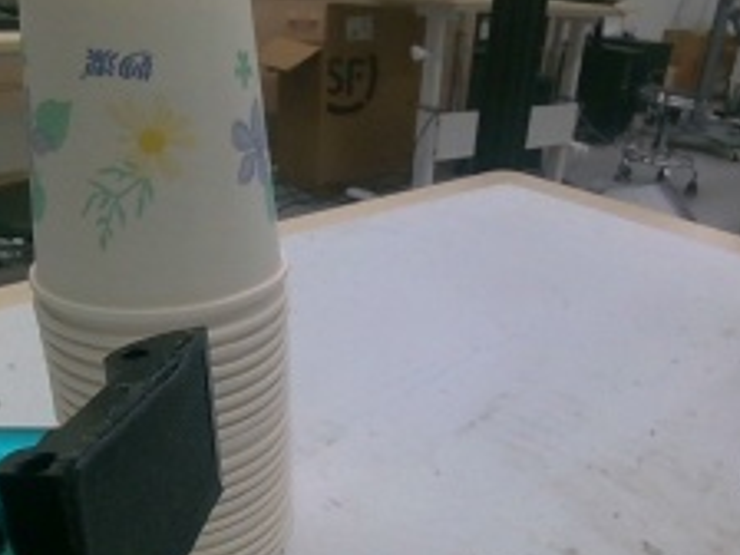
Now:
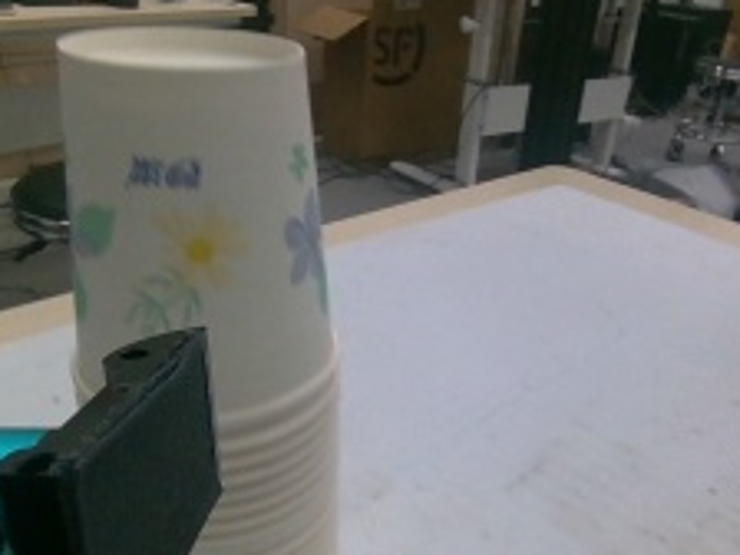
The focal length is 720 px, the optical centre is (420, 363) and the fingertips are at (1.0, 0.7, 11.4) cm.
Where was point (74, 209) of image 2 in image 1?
[32, 108]
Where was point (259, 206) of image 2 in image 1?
[206, 101]
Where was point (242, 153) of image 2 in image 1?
[191, 49]
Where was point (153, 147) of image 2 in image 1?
[107, 39]
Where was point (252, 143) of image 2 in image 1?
[200, 40]
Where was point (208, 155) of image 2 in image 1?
[159, 48]
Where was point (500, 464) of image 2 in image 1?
[451, 413]
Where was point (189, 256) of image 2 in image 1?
[142, 146]
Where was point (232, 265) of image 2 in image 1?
[183, 157]
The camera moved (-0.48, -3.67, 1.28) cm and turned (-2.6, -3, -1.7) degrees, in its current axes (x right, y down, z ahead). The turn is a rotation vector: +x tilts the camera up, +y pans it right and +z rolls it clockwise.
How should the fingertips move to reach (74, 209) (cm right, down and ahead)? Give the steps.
Match in image 1: (32, 108)
Lens distortion: small
With the camera's turn undone = (32, 108) rotated by (2.6, 3, 1.7) degrees = (81, 67)
Shift in y = 67 - 209 = -142 px
Pixels from centre = 67 - 363 = -296 px
Depth = (focal length · move down - pixels from centre · move ahead) / shift = (720 · (-3.67) - (-296) · 1.28) / (-142) = (-2642.4 - (-378.88)) / (-142) = -2263.52 / (-142) = 15.9 cm
Right of the camera = (x - centre x) · depth / focal length = (74 - 420) · 15.9 / 720 = -7.6 cm
Down from the camera = (y - centre y) · depth / focal length = (209 - 363) · 15.9 / 720 = -3.4 cm
Offset = (right, down, depth) - fingertips = (-7.6, -3.4, 15.9) - (1.0, 0.7, 11.4) = (-8.6, -4.1, 4.5) cm
Would the fingertips close on that exact spot? no
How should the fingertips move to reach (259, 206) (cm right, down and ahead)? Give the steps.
Match in image 1: (206, 101)
Lens distortion: small
With the camera's turn undone = (206, 101) rotated by (2.6, 3, 1.7) degrees = (251, 62)
Shift in y = 62 - 206 = -144 px
Pixels from centre = 62 - 363 = -301 px
Depth = (focal length · move down - pixels from centre · move ahead) / shift = (720 · (-3.67) - (-301) · 1.28) / (-144) = (-2642.4 - (-385.28)) / (-144) = -2257.12 / (-144) = 15.7 cm
Right of the camera = (x - centre x) · depth / focal length = (259 - 420) · 15.7 / 720 = -3.5 cm
Down from the camera = (y - centre y) · depth / focal length = (206 - 363) · 15.7 / 720 = -3.4 cm
Offset = (right, down, depth) - fingertips = (-3.5, -3.4, 15.7) - (1.0, 0.7, 11.4) = (-4.5, -4.1, 4.3) cm
Would the fingertips close on that exact spot? no
